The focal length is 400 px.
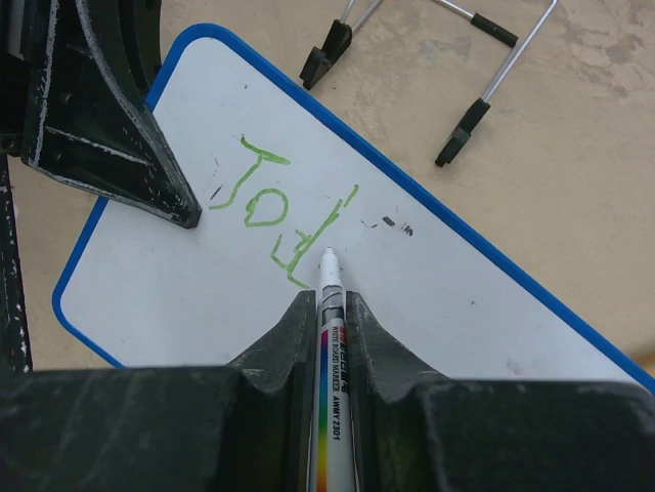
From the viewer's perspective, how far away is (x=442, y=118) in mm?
393

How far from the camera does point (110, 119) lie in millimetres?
190

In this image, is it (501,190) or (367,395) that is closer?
(367,395)

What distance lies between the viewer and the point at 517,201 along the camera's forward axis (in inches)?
14.75

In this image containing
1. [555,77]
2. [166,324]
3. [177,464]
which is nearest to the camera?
[177,464]

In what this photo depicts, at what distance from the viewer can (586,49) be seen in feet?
1.384

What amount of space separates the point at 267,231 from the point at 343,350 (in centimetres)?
10.4

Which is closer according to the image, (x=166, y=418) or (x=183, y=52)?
(x=166, y=418)

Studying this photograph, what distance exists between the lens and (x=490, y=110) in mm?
398

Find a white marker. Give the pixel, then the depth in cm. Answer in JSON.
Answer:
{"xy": [330, 349], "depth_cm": 12.1}

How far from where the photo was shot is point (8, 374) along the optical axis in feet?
1.036

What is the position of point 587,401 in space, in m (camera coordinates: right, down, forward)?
(0.022, 0.013, 0.034)

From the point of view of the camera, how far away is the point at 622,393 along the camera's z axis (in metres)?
0.035

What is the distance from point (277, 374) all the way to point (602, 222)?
0.399 m

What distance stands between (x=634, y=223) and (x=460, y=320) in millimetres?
284

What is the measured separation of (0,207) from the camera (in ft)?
1.151

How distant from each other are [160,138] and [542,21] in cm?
43.1

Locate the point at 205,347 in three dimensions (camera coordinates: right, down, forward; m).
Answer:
(-0.075, 0.055, 0.231)
